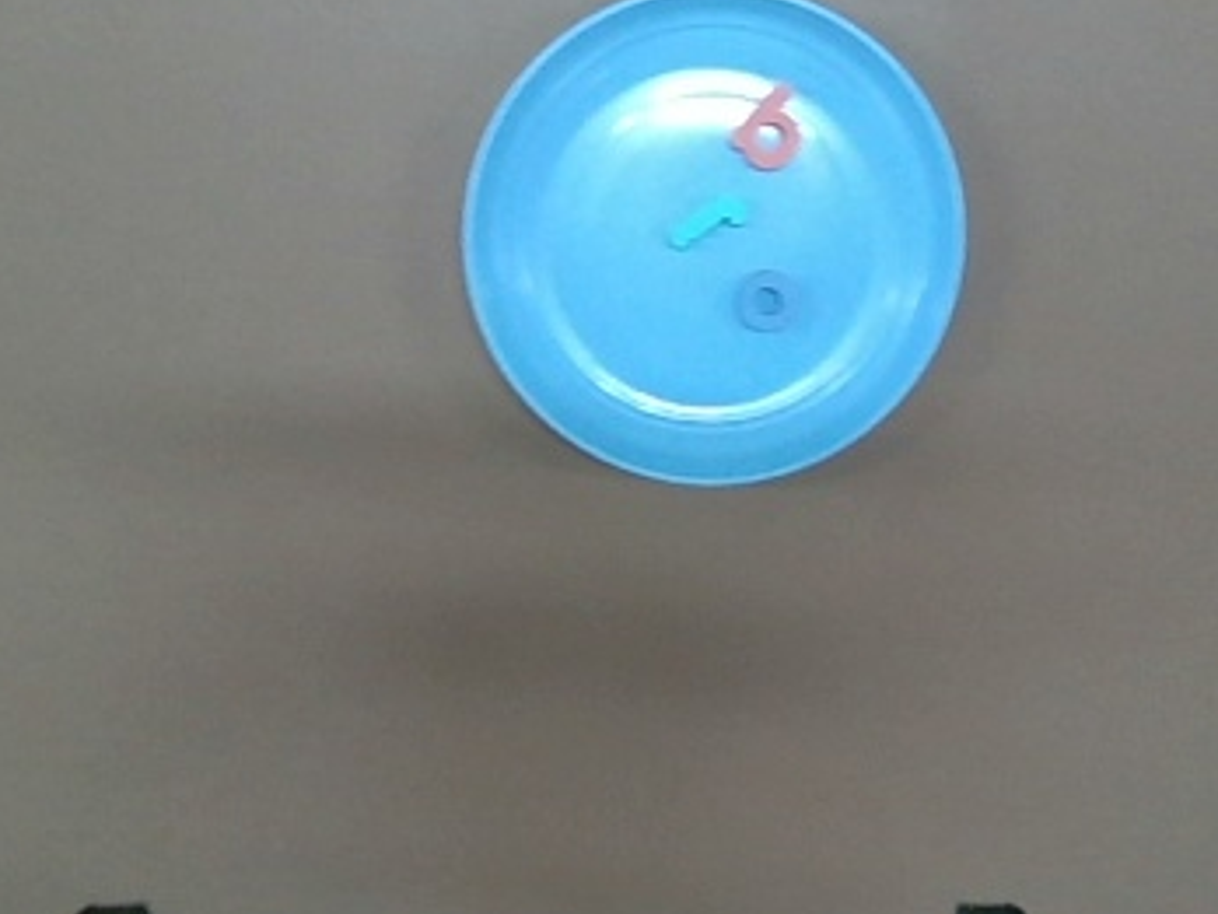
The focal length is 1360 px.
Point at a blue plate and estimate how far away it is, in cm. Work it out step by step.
Location: (715, 222)
Opposite edges: (538, 412), (892, 58)
Size in the image = √((892 − 538)² + (412 − 58)²) = 501 px
Actual size ≈ 19.8 cm
Distance = focal length × actual size ÷ size in the image = 1360 × 19.8 ÷ 501 = 53.7 cm
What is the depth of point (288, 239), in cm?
55.9
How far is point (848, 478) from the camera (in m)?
0.580
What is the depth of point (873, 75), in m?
0.534
